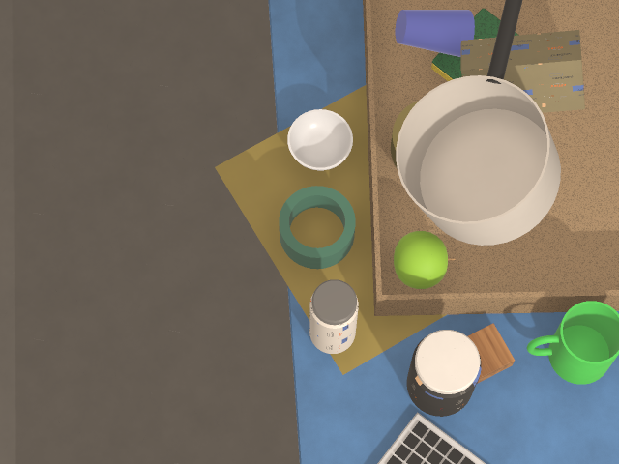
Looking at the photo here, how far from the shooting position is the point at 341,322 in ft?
6.618

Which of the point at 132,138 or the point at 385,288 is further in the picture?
the point at 132,138

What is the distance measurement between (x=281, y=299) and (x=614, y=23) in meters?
0.842

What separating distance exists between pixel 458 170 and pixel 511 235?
0.412ft

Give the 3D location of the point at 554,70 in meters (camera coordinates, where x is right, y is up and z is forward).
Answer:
(0.326, 0.216, 2.134)

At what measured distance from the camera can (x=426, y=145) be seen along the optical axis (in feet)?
7.142

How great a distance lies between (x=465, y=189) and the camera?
215.5 cm

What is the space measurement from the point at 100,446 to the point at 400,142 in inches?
37.92

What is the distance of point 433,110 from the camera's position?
2130 mm

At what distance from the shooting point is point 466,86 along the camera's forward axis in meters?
2.101

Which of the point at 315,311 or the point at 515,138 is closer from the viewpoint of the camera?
the point at 315,311

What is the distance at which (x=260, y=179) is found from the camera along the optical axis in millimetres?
2236

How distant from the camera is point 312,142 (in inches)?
88.57

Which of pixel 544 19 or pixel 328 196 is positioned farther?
pixel 544 19

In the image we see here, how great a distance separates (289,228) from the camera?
85.07 inches

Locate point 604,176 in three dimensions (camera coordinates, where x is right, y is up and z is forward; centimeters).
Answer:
(41.2, 7.8, 223.5)

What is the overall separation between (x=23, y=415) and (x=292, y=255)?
0.821m

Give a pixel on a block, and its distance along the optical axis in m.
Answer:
[491,352], 2.124 m
